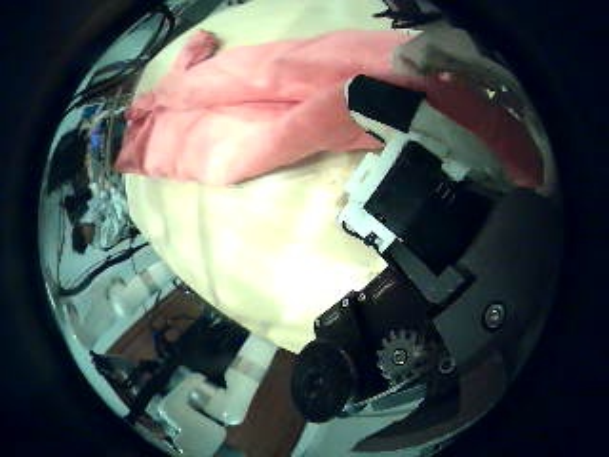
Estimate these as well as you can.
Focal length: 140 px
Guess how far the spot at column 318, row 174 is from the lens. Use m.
Depth: 0.141 m.
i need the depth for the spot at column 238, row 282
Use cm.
25.5 cm, roughly.
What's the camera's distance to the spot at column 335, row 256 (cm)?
Close to 17.0 cm.
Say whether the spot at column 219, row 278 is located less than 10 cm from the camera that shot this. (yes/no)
no
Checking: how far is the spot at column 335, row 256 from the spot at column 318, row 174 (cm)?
I get 9.8 cm.
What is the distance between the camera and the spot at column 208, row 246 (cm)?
Roughly 24.6 cm.
